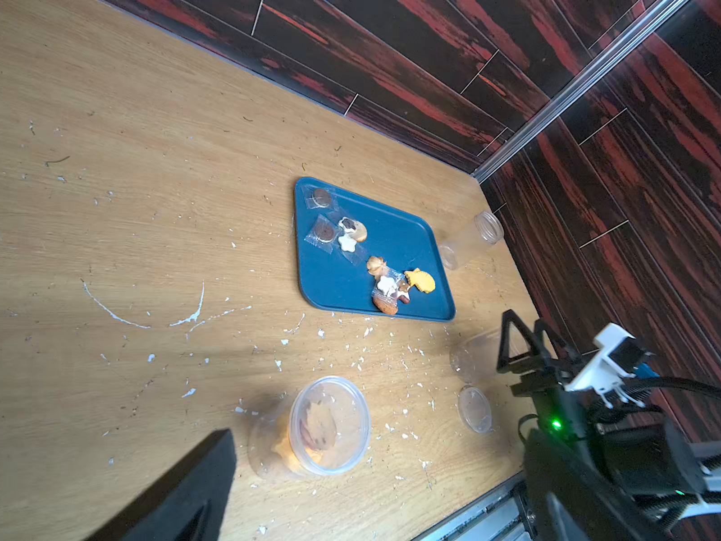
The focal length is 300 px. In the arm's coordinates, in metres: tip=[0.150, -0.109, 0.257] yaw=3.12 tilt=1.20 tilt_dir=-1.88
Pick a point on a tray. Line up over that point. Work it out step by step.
Tray: at (338, 284)
Going straight down, the gripper lands at: (204, 490)
Offset right in the image ≈ 0.109 m
Offset up in the image ≈ 0.236 m
Image right, in the arm's axes = (cos(yaw), sin(yaw)) = (cos(3.12), sin(3.12)) = (-1.000, 0.022)
Image up, in the arm's axes = (-sin(yaw), cos(yaw)) = (-0.022, -1.000)
Move = offset right * image right + offset up * image up = 0.109 * (-1.000, 0.022) + 0.236 * (-0.022, -1.000) = (-0.114, -0.234) m
New position = tip + move = (0.150, -0.109) + (-0.114, -0.234) = (0.036, -0.343) m
Distance to move = sqrt((-0.114)^2 + (-0.234)^2) = 0.260 m
Lined up before moving (within 0.02 m)? 0.260 >= 0.02, so no
